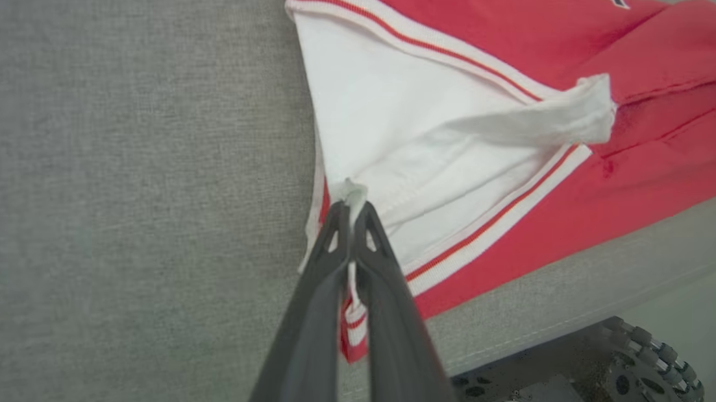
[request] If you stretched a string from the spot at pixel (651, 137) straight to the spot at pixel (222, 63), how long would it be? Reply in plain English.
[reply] They're about 25.6 centimeters apart.
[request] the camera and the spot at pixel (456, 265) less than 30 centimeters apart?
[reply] Yes
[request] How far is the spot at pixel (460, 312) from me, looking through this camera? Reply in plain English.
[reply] Somewhere near 17.1 centimeters.
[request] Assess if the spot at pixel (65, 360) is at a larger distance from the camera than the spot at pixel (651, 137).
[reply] No
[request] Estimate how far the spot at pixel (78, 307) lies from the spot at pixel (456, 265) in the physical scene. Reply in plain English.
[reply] Just about 16.7 centimeters.
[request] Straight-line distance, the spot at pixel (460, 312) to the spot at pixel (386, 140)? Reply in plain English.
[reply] Somewhere around 10.0 centimeters.
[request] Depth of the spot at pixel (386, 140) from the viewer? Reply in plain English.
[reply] Roughly 14.3 centimeters from the viewpoint.
